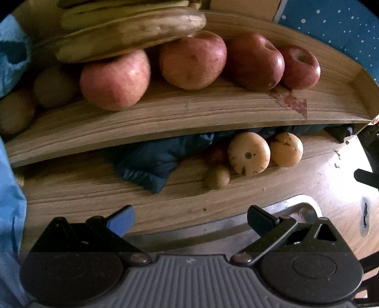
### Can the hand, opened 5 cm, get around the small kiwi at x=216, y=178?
Yes

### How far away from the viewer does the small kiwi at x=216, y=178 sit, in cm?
18.7 cm

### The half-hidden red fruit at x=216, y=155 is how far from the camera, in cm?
19.7 cm

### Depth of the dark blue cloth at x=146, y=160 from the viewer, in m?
0.174 m

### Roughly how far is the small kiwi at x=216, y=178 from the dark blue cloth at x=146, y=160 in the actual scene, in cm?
7.5 cm

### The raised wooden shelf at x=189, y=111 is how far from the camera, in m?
0.159 m

